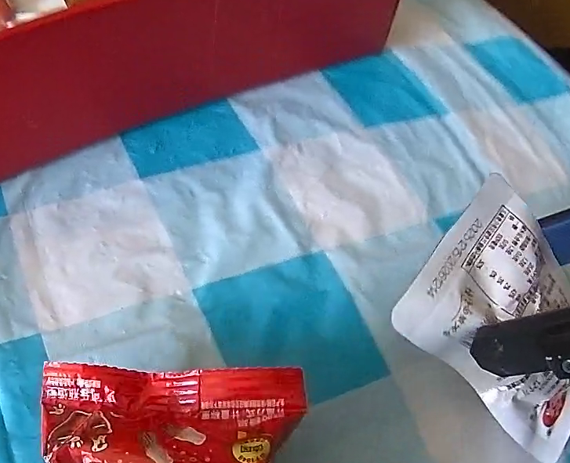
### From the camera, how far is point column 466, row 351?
17.7 centimeters

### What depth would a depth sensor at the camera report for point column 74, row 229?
21.4 centimeters

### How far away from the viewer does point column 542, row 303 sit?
18.5 centimeters

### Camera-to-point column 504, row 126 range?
30.5 centimeters

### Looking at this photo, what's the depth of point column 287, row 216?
23.6 centimeters

